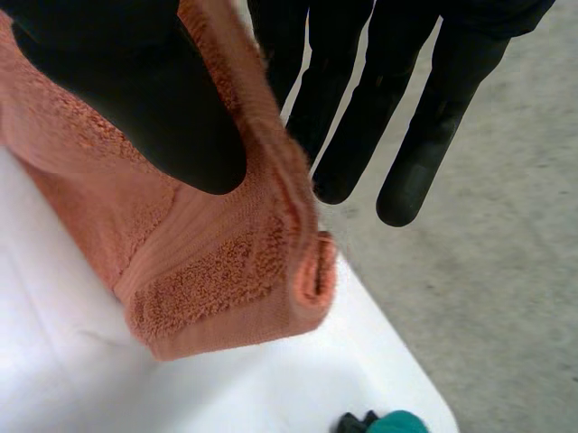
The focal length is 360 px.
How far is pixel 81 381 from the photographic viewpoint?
0.931ft

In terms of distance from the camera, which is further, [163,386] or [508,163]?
[508,163]

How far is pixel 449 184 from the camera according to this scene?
0.606 meters

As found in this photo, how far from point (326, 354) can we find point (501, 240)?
1.102 ft

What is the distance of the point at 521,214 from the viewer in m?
0.545

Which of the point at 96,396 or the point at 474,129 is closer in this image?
the point at 96,396

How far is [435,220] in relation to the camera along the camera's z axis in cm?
62.7

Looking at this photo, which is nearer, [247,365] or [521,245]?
[247,365]

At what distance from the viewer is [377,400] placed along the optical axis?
20.25 inches

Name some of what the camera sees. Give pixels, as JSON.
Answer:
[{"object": "towel", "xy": [218, 271]}]

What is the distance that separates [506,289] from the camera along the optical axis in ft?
1.864

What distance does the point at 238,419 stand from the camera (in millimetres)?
350

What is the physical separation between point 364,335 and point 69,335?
44.7 centimetres

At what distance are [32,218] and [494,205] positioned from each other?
0.619 meters

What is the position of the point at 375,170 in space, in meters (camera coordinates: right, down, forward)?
(0.169, -0.082, 0.672)

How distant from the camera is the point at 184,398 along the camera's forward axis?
328mm

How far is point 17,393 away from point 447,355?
636mm

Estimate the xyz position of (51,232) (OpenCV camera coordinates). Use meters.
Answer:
(-0.217, 0.017, 0.326)
